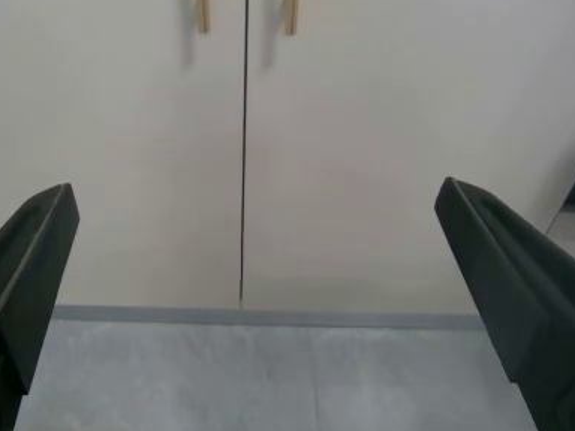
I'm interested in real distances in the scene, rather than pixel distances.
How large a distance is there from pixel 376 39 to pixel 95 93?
0.26 meters

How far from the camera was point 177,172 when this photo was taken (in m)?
0.51

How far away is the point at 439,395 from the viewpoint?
2.352 feet

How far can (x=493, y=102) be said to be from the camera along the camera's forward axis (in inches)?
18.95

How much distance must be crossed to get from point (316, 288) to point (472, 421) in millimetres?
284

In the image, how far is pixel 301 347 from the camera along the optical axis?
747mm

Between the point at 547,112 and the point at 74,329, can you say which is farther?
the point at 74,329

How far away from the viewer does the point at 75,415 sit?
2.066 ft

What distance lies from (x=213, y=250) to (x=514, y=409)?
0.48 metres

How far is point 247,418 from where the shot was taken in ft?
2.17

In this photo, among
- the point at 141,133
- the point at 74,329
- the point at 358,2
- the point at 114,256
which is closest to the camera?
the point at 358,2

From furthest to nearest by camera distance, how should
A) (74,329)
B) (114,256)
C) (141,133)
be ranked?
(74,329) > (114,256) > (141,133)

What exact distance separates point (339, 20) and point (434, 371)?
54.0 cm

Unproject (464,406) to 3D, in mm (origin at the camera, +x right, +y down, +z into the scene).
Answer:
(243, 265, 708)

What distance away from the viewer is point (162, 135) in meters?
0.47

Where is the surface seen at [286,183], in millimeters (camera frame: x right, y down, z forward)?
(-3, -35, 527)

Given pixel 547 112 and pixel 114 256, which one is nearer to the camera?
pixel 547 112

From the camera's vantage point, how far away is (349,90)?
18.05 inches

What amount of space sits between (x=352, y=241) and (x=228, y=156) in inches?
7.54

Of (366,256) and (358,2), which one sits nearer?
(358,2)

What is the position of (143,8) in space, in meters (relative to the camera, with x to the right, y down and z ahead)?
(-0.120, -0.171, 0.390)

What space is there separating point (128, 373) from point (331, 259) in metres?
0.34

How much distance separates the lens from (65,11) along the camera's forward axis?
38.5 centimetres
